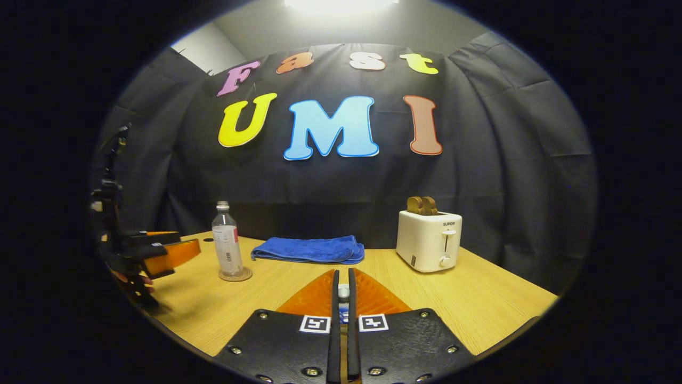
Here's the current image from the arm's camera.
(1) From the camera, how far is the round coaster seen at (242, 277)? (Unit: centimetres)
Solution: I'd say 28.7 cm.
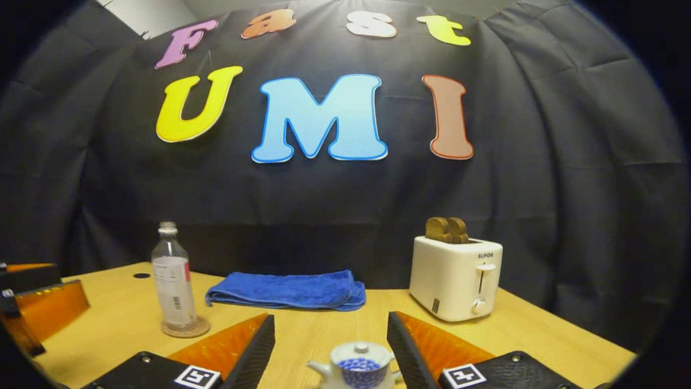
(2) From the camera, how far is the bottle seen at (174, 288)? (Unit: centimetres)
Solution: I'd say 23.6 cm.
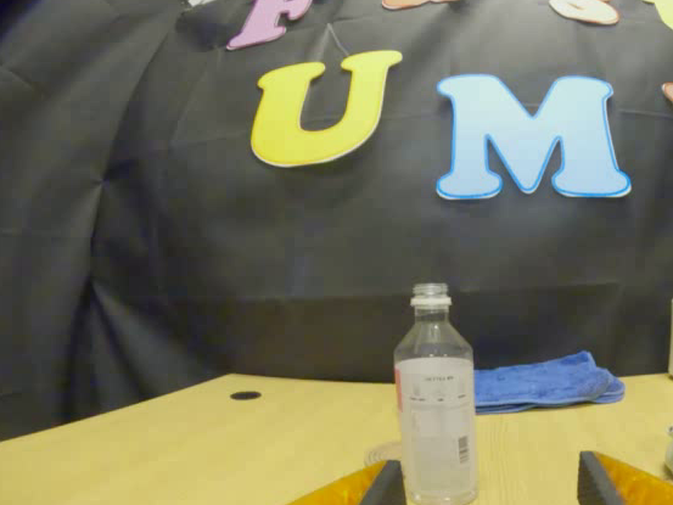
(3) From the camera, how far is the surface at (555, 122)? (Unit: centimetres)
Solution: I'd say 70.0 cm.
